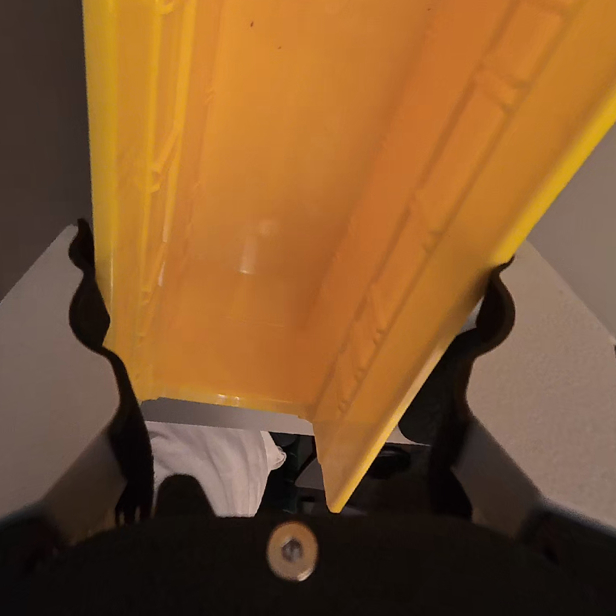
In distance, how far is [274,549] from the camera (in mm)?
56

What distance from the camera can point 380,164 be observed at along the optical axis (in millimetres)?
201

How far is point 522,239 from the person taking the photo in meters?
0.108

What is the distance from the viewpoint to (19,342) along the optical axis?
3.30 inches

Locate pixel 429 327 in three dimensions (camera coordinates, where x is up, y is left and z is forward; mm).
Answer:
(-4, -38, 141)

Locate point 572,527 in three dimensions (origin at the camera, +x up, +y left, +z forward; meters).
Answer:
(-0.027, -0.034, 0.062)

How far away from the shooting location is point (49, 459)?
67 millimetres

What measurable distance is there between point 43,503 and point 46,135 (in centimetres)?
26.8

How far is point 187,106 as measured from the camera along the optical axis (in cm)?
14.3

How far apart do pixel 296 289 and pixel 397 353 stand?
0.122 metres

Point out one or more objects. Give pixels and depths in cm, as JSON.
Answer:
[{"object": "long yellow bin", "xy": [343, 60], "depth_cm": 17.8}]

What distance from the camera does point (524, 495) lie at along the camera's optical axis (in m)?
0.065

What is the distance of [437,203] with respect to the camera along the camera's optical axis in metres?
0.140
